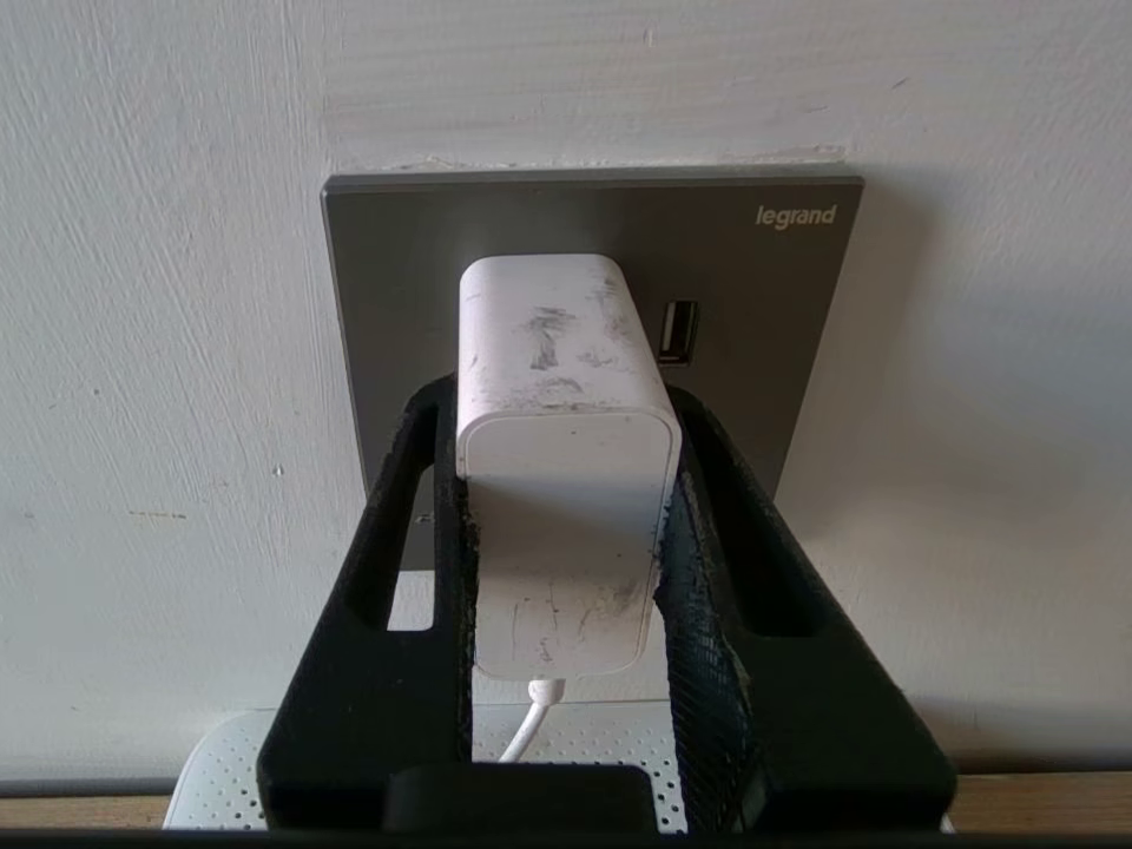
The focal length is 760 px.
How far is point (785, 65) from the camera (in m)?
0.128
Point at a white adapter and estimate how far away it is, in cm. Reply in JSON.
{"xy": [561, 473], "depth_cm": 10.4}
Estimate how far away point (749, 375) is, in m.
0.149
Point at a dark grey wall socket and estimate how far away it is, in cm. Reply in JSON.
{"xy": [750, 270], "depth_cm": 13.7}
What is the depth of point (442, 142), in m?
0.137
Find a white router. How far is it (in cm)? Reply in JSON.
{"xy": [561, 742], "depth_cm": 21.0}
